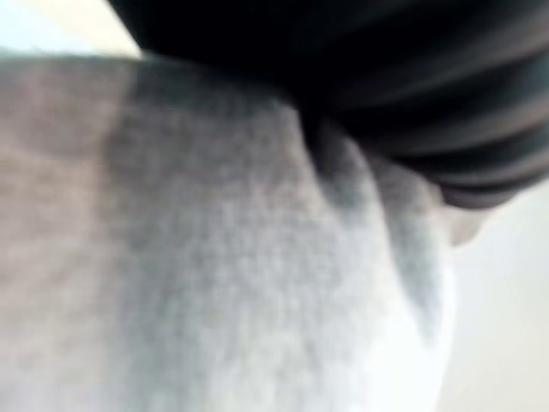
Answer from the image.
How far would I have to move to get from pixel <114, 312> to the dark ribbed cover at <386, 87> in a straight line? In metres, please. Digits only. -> 0.068
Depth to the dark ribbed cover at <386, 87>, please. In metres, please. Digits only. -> 0.051
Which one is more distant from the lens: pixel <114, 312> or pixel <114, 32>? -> pixel <114, 32>
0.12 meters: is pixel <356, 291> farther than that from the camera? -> no
